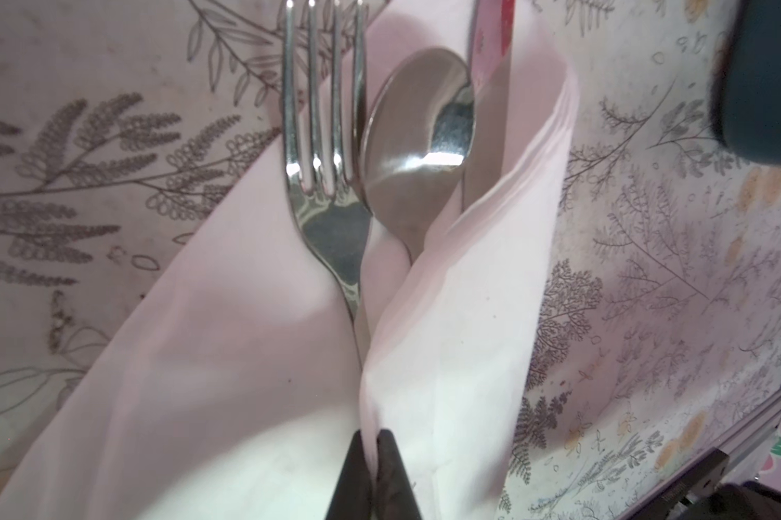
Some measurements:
In image coordinates, the fork at (331,223) lies on the following side of the gripper: left.
To line the paper napkin at (224,380) up with the gripper, the robot's other arm would have to move it in this image to the right.
the on-screen vertical direction for getting the fork at (331,223) to the paper napkin at (224,380) is down
